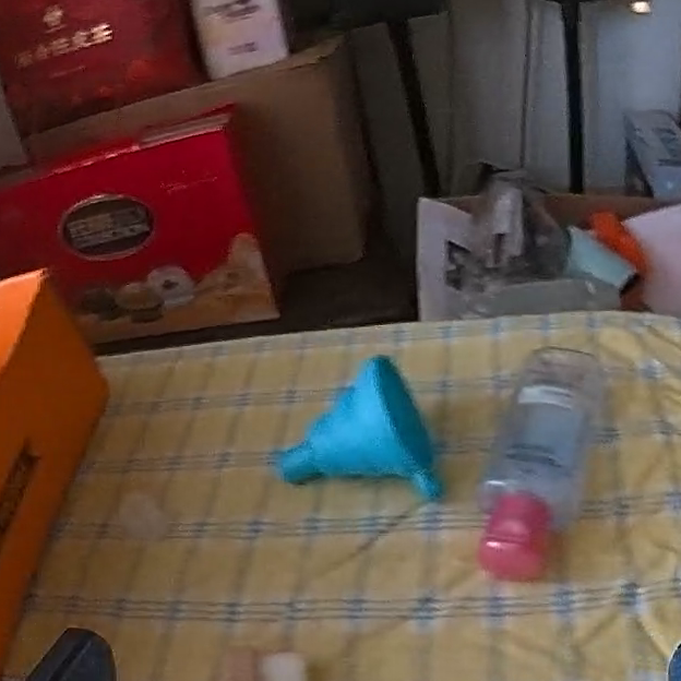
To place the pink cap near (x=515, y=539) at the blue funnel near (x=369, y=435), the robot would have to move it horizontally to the left in the image.
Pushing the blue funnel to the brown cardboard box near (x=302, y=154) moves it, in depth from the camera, farther
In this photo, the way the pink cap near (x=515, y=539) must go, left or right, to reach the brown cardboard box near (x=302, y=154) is left.
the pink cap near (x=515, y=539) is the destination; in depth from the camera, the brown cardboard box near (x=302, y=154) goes closer
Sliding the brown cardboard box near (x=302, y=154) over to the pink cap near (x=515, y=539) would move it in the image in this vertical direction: down.
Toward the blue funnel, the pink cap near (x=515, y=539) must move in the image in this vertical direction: up.
